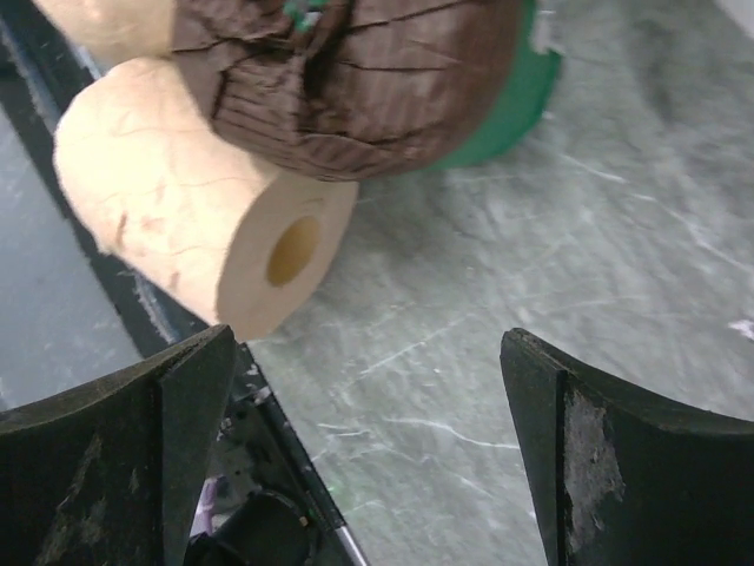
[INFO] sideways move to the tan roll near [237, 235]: Left 2.2 inches
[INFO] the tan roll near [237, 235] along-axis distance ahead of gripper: 2.0 inches
